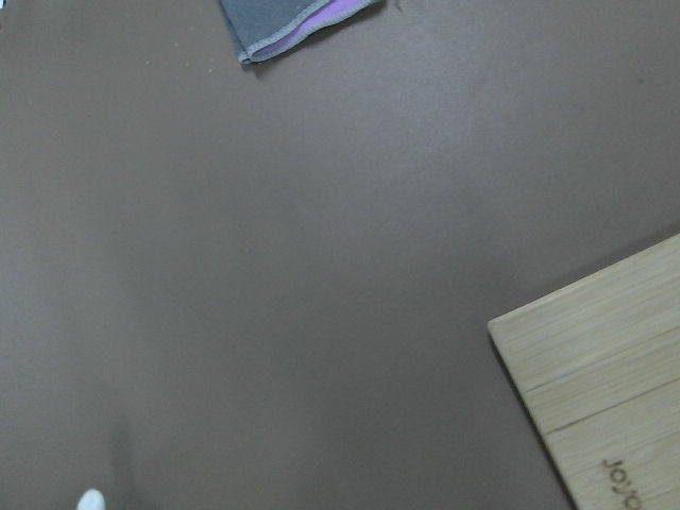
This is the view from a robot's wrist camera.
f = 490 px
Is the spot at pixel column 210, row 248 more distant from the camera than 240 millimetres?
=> yes
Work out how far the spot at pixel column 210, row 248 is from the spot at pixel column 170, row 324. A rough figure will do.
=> Roughly 60 millimetres.
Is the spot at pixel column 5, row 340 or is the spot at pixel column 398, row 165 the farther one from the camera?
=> the spot at pixel column 5, row 340
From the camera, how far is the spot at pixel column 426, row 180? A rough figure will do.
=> It's roughly 313 millimetres from the lens.
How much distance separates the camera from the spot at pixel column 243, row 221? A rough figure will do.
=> Maybe 341 millimetres.
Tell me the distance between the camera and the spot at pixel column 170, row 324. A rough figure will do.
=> About 342 millimetres from the camera.
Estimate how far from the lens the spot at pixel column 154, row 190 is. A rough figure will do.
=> It's 363 millimetres away.
